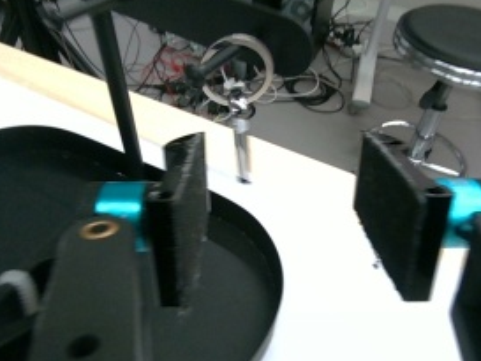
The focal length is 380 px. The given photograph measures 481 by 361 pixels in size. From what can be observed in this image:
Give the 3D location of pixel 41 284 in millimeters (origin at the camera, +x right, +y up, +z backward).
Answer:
(-39, -20, -75)

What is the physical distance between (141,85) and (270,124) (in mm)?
568

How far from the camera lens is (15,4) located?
1.069 m

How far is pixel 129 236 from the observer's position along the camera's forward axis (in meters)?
0.073

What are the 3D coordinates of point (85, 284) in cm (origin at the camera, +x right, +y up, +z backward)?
(-2.5, -1.7, -6.1)

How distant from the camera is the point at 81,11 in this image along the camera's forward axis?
160 mm

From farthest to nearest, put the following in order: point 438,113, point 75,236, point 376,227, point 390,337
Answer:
1. point 438,113
2. point 390,337
3. point 376,227
4. point 75,236

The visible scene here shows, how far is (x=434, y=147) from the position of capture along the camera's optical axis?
1407 mm

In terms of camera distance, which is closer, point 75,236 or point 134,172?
point 75,236

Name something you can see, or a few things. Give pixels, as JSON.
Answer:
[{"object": "metal key ring", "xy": [235, 69]}]

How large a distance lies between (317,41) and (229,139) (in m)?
1.505

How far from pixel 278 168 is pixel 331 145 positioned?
1.078m

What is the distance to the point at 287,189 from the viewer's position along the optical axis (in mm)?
362

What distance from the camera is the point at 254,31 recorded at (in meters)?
0.160

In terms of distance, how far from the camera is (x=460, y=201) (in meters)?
0.085

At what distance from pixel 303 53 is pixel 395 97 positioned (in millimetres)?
1642

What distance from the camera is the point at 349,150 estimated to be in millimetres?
1395

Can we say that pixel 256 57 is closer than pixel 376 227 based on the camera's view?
No
